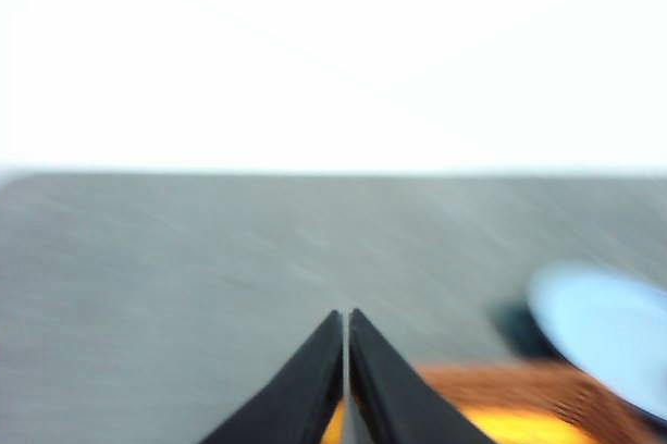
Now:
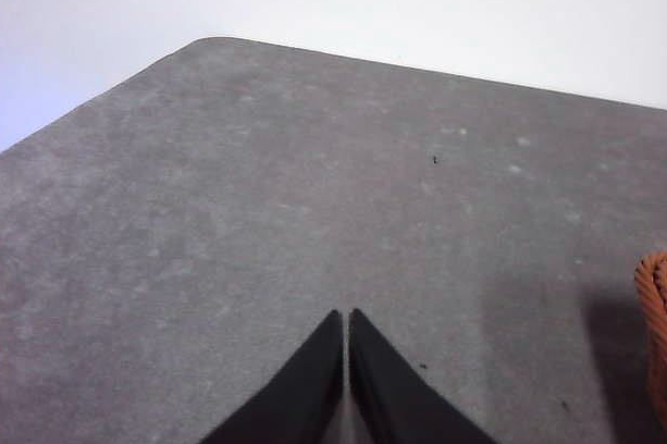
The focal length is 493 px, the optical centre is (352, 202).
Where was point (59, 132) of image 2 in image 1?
out of view
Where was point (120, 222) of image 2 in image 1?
out of view
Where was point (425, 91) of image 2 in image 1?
[225, 196]
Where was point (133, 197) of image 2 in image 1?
out of view
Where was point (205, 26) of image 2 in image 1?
out of view
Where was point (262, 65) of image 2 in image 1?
[56, 201]
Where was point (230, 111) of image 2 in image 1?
[24, 275]
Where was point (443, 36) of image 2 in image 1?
[233, 139]
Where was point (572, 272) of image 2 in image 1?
hidden
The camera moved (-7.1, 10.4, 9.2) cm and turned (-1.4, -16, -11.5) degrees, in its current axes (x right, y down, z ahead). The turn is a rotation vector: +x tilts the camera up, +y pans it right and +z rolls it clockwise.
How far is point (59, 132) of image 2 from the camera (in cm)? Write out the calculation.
Match in image 1: out of view, so can't triangulate
Depth ≈ 43.8 cm
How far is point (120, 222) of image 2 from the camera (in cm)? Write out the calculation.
Match in image 1: out of view, so can't triangulate
Depth ≈ 34.3 cm
